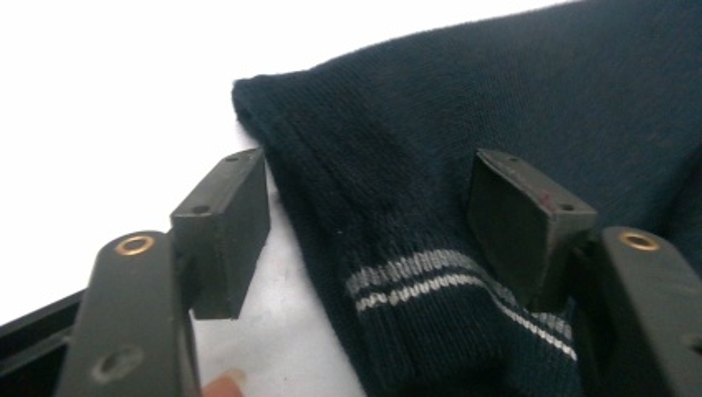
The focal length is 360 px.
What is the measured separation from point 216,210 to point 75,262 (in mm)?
72

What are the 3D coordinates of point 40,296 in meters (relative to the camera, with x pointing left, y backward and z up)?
(0.092, -0.105, -0.029)

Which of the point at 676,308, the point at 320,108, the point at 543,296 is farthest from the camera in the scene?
the point at 320,108

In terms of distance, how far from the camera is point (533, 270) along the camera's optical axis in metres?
0.079

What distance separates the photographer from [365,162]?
0.344 feet

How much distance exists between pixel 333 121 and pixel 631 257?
0.078 meters

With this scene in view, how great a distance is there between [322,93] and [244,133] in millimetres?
35

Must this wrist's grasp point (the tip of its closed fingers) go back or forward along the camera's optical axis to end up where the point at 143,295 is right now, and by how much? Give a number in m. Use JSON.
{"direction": "back", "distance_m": 0.049}

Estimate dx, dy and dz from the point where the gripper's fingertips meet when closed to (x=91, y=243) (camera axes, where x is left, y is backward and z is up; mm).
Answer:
(87, -5, -19)

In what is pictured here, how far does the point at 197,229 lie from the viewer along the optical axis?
7.1 cm

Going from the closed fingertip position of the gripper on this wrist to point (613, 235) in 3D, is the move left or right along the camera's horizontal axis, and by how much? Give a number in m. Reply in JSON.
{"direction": "right", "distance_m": 0.048}

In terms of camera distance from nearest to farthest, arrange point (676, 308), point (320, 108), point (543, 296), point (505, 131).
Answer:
point (676, 308) → point (543, 296) → point (320, 108) → point (505, 131)

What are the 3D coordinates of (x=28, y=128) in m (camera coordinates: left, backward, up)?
(0.106, -0.117, 0.023)

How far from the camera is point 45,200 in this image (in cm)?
11.2

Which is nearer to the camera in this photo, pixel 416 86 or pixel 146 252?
pixel 146 252

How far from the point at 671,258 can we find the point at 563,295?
0.066ft

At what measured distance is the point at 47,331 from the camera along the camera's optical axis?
62 millimetres

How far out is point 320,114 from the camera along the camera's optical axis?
10.8cm

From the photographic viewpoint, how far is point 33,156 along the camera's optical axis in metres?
0.115

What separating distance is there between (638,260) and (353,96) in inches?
3.18

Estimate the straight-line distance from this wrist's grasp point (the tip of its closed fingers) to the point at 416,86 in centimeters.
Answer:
3.8

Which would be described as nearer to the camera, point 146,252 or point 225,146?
point 146,252

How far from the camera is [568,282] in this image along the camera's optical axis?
2.98 inches

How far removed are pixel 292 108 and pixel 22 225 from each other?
0.090 meters

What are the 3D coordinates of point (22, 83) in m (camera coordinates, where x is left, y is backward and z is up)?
(0.112, -0.121, 0.039)

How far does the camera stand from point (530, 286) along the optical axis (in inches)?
3.13

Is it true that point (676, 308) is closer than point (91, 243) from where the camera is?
Yes
